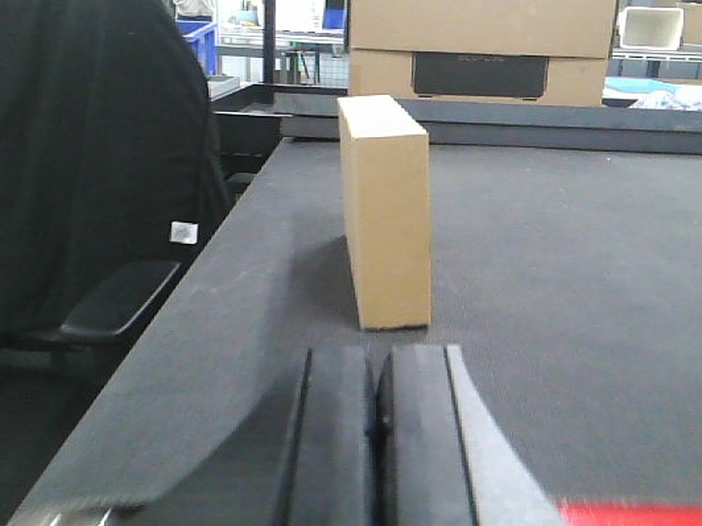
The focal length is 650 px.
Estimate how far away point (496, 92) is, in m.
1.12
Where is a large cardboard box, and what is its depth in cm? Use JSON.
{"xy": [430, 34], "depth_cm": 108.2}
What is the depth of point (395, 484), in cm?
7.5
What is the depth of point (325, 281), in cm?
56.4
